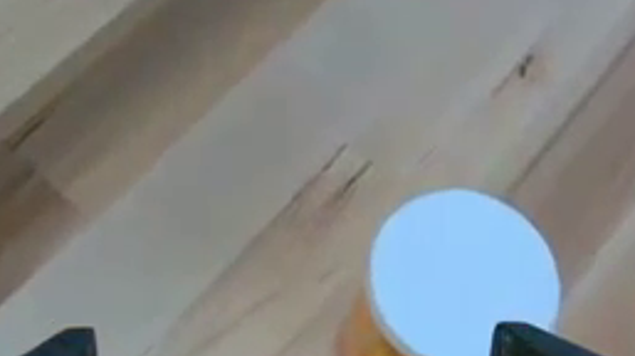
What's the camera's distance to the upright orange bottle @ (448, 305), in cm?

Roughly 18.7cm

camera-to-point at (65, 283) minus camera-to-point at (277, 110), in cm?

Roughly -4.0cm

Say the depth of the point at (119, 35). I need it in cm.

Roughly 24.4cm

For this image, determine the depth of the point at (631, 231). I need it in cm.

Roughly 28.0cm

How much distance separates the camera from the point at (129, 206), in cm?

Roughly 25.9cm

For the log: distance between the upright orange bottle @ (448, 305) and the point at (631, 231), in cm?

Roughly 11.9cm

